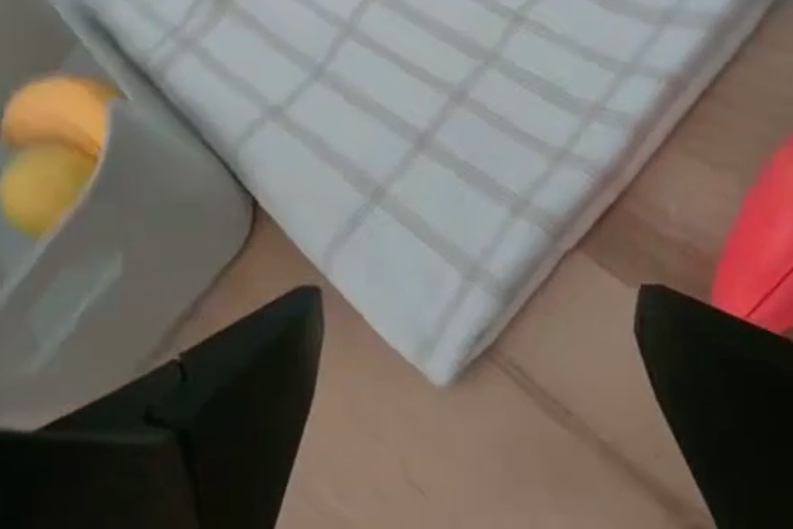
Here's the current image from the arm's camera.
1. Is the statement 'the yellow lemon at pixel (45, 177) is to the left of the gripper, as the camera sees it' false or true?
True.
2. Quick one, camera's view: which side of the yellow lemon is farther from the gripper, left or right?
Left.
